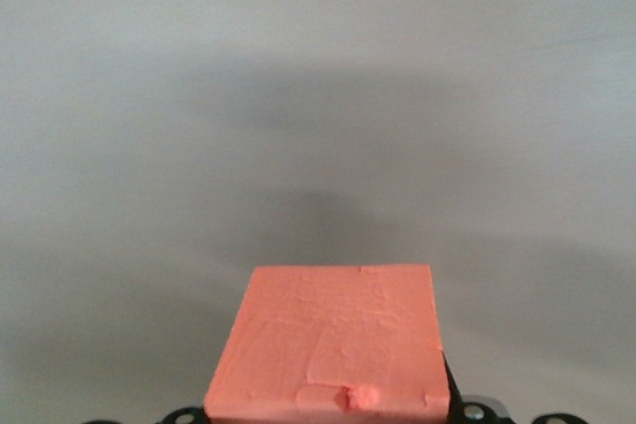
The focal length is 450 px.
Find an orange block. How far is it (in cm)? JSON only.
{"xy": [328, 391], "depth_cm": 11.6}
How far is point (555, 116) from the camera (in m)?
0.246
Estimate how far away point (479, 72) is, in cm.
25.0
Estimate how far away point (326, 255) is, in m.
0.299
